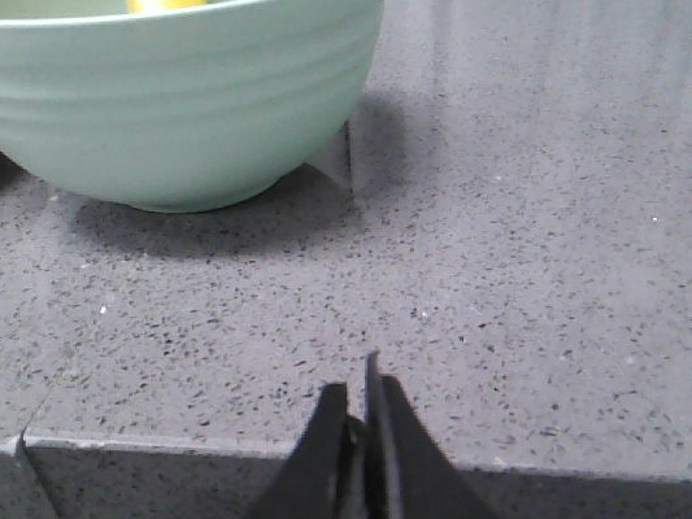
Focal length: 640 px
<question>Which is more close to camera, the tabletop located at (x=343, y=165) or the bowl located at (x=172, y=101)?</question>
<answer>The bowl</answer>
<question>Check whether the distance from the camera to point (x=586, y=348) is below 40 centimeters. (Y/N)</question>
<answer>Y</answer>
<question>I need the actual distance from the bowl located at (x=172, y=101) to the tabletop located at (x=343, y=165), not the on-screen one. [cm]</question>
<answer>12.4 centimeters</answer>
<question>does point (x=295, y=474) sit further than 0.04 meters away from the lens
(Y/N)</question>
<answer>Y</answer>
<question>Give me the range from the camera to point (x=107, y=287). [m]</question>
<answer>0.243 meters</answer>
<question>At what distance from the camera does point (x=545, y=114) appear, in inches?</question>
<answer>14.2 inches</answer>
